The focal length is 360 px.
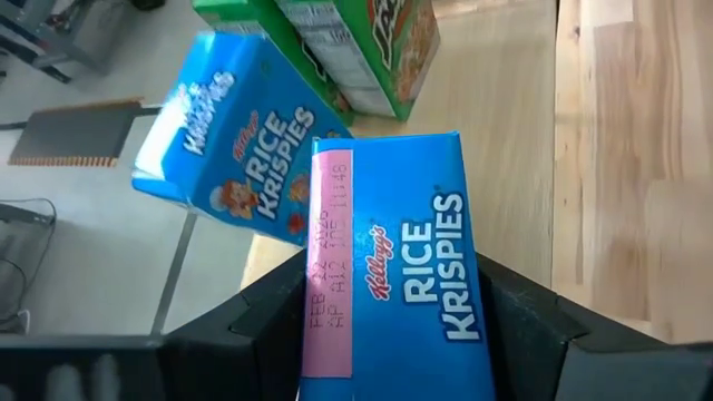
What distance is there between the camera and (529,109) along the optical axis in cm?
21.4

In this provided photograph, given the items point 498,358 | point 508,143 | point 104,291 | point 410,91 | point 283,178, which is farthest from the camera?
point 104,291

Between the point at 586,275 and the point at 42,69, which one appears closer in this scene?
the point at 586,275

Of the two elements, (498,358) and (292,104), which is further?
(292,104)

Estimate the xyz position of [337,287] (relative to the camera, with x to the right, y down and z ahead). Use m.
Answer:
(-0.005, 0.019, 0.083)

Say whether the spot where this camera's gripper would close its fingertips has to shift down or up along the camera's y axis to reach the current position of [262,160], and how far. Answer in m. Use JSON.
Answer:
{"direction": "up", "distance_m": 0.038}

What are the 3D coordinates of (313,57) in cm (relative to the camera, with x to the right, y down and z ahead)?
(-2.6, -8.6, 21.0)

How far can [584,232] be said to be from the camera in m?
0.309

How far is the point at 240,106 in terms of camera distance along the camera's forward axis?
14.3 cm

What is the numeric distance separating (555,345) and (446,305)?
0.076ft

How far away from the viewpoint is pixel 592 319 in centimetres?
6.5

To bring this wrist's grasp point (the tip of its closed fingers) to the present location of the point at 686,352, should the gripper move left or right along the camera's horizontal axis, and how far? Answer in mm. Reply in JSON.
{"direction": "right", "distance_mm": 27}

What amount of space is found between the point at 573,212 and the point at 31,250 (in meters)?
3.002

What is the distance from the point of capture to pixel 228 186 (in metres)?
0.146

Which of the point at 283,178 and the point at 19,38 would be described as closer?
the point at 283,178

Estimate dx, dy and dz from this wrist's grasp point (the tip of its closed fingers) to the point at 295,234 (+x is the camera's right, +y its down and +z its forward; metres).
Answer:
(-0.043, -0.003, 0.077)

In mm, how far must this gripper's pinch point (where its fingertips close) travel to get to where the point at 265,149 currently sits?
84

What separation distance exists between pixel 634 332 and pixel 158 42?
3.119 meters

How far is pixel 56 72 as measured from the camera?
3.001m

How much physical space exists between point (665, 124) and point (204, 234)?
170.4 centimetres

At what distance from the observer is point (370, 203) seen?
3.56 inches

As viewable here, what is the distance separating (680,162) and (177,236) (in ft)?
6.157

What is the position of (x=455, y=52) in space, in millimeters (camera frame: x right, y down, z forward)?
(67, -104, 249)

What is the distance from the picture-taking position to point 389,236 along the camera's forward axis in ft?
0.283

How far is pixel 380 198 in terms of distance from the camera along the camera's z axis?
9.1cm

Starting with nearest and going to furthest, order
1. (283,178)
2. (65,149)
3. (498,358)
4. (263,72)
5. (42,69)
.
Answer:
(498,358) < (263,72) < (283,178) < (65,149) < (42,69)

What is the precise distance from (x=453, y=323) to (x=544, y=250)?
130mm
